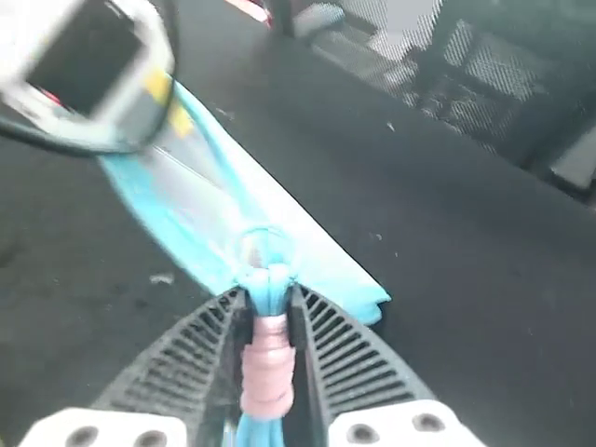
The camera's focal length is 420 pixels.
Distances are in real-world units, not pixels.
[request] Measure the spot at pixel (63, 267) to the spot at pixel (315, 209), straight line.
[reply] 0.196 m
[request] Measure the spot at pixel (431, 227) to the spot at pixel (25, 305), straight line.
[reply] 0.313 m
[request] Measure the spot at pixel (100, 192) to the spot at pixel (82, 63), straight line.
[reply] 0.245 m
[request] Need depth of the spot at pixel (170, 377) from the camera.
[reply] 0.089 m
